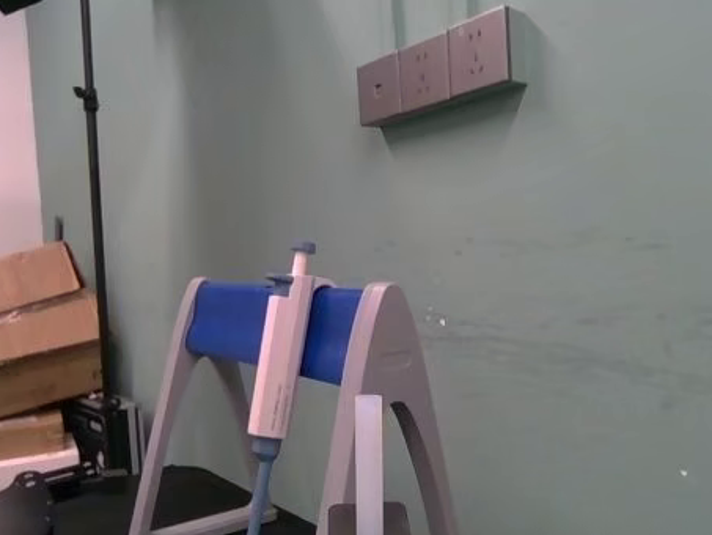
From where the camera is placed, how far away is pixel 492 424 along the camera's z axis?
803 mm

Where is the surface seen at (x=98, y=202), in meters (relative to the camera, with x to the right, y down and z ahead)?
(-0.498, -0.126, 1.179)

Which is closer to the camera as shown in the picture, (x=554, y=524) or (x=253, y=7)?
(x=554, y=524)

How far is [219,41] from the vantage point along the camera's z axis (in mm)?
1279

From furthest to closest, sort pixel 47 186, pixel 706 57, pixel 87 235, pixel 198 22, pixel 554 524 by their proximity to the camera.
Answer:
pixel 47 186
pixel 87 235
pixel 198 22
pixel 554 524
pixel 706 57

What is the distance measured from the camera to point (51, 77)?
85.88 inches

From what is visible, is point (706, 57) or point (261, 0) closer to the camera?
point (706, 57)

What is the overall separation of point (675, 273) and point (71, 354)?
1.584 m

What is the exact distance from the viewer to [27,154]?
2.352 m

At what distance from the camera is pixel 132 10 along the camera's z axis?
1.606 meters

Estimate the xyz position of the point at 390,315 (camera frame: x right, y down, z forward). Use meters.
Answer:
(0.023, 0.032, 0.411)

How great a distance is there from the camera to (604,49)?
26.76 inches

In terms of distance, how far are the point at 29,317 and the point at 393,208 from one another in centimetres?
121.1

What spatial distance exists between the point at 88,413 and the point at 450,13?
1.417 metres

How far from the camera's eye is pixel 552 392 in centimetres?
73.7

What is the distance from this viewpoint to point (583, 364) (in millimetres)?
707

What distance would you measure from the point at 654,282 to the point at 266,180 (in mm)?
731
